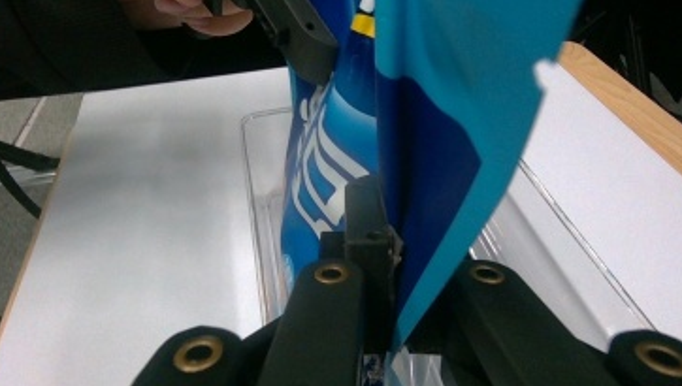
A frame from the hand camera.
Estimate the real-world distance between the point at (573,95) and the point at (164,311). Answer in mm. Roughly is fine. Answer in a sentence.
From the point at (573,95) to the point at (164,311) it is 412 mm.
From where this photo was taken, how far away is the point at (164,311)? Answer in mm. Roughly is fine. Answer in a sentence.
The point at (164,311) appears at a camera distance of 263 mm.
Calculate the distance from the point at (496,236) to the point at (91,21). Answer in mm. Roughly is fine. Answer in a sentence.
The distance of the point at (496,236) from the point at (91,21) is about 294 mm.
depth from camera for the point at (562,110)
Answer in mm. Roughly is fine. Answer in a sentence.
The z-distance from the camera to the point at (562,110) is 389 mm.
